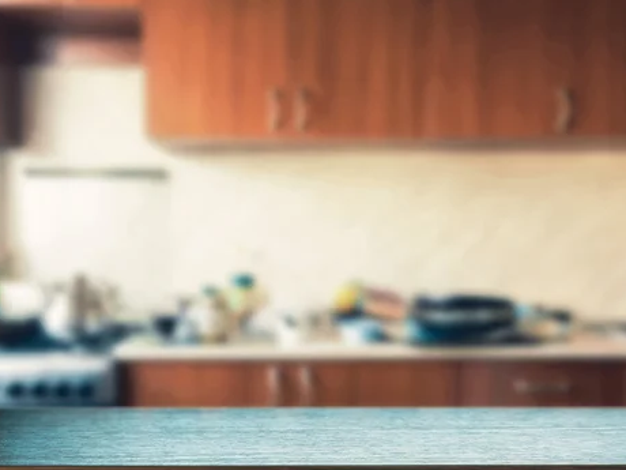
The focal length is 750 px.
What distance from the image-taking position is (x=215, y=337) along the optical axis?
243cm

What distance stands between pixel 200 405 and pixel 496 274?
126cm

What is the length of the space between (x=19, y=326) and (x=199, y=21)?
1190 millimetres

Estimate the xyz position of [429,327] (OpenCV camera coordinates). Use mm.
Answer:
(368, 293, 2363)

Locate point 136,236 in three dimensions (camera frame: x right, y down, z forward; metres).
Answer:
(-0.68, 0.01, 2.93)

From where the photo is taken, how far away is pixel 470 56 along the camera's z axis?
8.42 ft

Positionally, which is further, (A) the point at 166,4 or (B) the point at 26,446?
(A) the point at 166,4

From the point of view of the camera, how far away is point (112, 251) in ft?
9.66

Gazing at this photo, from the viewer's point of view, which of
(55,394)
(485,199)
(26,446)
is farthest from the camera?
(485,199)

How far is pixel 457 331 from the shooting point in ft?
7.75

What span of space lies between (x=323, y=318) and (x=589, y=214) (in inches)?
43.4

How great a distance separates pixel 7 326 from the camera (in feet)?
8.22

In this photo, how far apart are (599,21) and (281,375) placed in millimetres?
1599

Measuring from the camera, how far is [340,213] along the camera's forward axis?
290 centimetres

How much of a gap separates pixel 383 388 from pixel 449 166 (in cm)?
97

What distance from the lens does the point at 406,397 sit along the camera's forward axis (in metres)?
2.32

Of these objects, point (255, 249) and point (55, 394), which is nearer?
point (55, 394)

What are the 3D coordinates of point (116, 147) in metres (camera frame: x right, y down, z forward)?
(-0.76, -0.33, 2.93)

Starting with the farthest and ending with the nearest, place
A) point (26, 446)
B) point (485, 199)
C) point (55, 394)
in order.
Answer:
point (485, 199), point (55, 394), point (26, 446)

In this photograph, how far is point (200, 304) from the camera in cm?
247

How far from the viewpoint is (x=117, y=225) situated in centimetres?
294

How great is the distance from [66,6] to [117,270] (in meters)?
0.98

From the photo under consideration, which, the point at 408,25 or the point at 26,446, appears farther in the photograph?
the point at 408,25
